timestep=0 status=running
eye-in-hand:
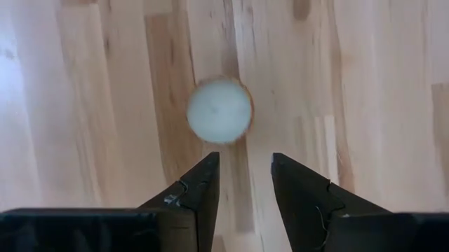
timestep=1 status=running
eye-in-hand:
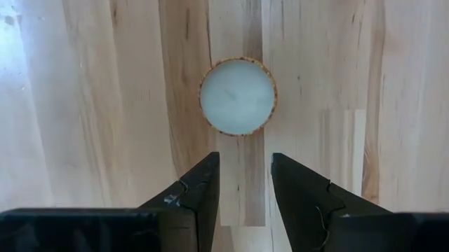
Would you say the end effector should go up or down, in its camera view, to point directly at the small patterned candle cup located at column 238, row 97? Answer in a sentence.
The answer is up.
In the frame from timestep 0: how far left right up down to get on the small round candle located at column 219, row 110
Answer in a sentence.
Move 1.6 cm left and 0.3 cm up to align with the small round candle located at column 219, row 110.
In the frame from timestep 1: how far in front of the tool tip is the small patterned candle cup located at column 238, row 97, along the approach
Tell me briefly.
7.2 cm ahead.
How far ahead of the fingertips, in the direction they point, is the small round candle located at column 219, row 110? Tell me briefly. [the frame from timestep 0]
Estimated 9.1 cm.
